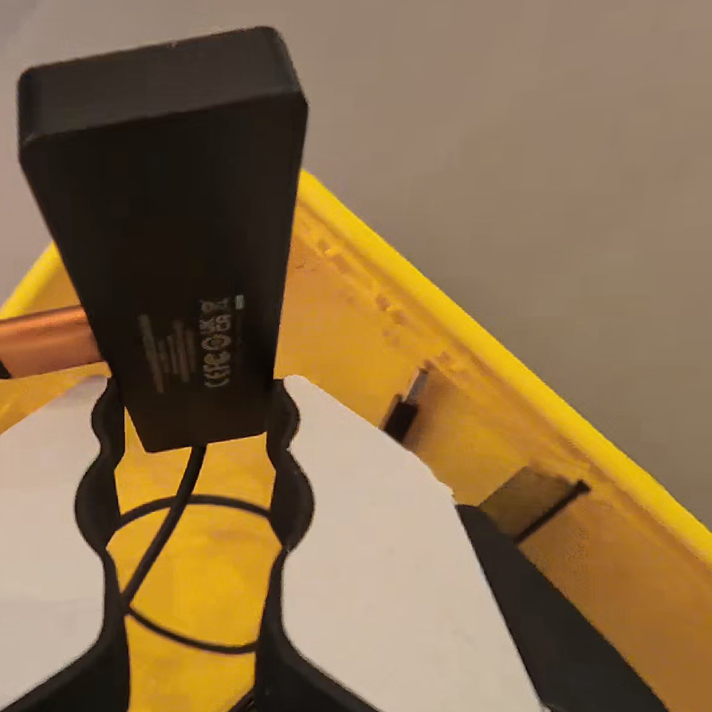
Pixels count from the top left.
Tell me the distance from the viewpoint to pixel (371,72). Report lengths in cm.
26.8cm
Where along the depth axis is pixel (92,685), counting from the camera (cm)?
6.1cm
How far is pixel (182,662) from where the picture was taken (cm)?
26.1cm
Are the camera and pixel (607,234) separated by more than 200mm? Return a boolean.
true
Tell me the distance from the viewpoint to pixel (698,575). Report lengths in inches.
7.5in
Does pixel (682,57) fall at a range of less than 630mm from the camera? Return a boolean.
true
